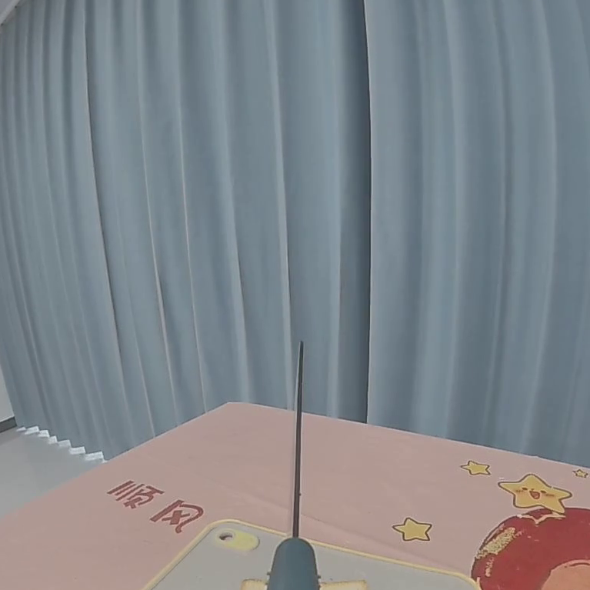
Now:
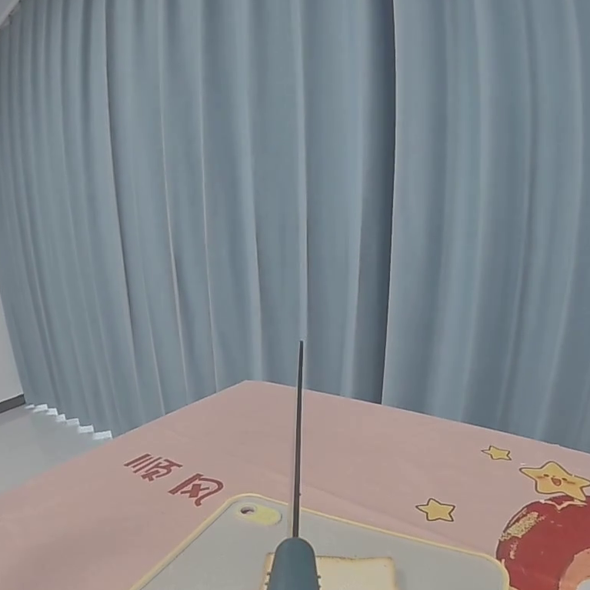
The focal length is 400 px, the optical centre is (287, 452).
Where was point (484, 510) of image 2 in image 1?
[460, 528]
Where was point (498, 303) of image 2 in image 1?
[478, 315]
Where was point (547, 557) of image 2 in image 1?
[523, 573]
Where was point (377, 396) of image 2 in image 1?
[361, 412]
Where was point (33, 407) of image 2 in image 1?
[24, 429]
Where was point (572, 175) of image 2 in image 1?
[547, 185]
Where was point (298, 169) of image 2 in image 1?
[276, 189]
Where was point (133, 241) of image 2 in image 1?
[118, 264]
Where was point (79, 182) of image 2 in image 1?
[63, 205]
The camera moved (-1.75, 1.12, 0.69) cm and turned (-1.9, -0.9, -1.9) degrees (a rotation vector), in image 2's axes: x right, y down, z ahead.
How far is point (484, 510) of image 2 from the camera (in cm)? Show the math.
Match in image 1: (460, 528)
Lens distortion: too large to triangulate
Depth ≈ 36.2 cm
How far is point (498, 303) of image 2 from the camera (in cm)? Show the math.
Match in image 1: (478, 315)
Lens distortion: too large to triangulate
Depth ≈ 86.2 cm
